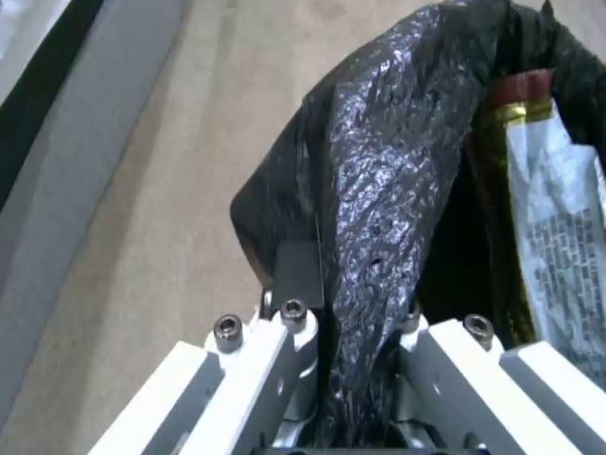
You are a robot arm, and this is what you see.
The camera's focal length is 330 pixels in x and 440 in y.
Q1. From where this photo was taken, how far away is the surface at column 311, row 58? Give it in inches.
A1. About 32.3in from the camera.

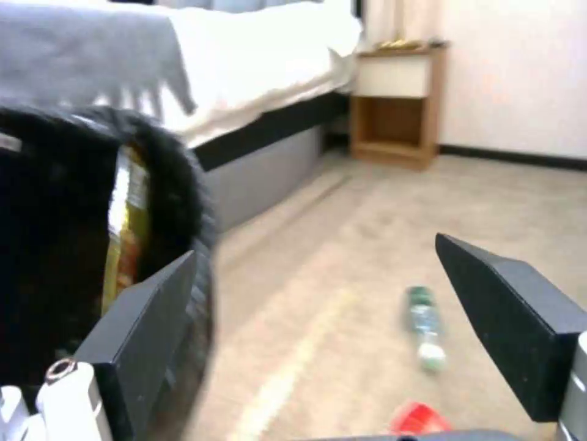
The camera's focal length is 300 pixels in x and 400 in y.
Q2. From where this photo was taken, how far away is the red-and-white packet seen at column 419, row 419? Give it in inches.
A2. About 18.6in from the camera.

